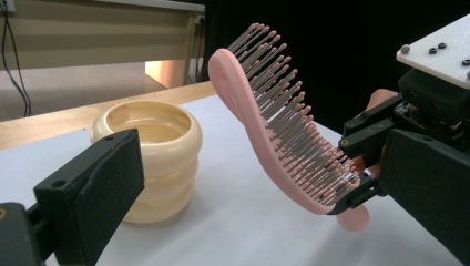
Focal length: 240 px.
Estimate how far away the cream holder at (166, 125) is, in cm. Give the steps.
Physical size ≈ 12.8 cm
Opposite edges: (131, 101), (178, 212)
Size in pixels = √((178 - 131)² + (212 - 101)²) = 121 px
Distance = focal length · physical size / size in pixels = 240 · 12.8 / 121 = 25.4 cm
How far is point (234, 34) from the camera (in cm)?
139.8
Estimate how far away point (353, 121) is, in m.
0.216
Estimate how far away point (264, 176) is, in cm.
35.2
